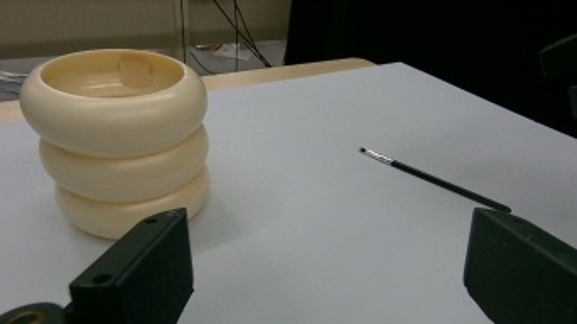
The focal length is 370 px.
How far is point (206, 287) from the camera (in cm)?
22.6
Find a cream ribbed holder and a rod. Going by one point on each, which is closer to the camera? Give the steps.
Cream ribbed holder: at (115, 102), depth ≈ 19.3 cm
Rod: at (380, 157), depth ≈ 38.0 cm
Comparison: 19.3 < 38.0
Closer to the camera: cream ribbed holder
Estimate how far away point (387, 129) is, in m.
0.435
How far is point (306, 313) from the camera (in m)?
0.222
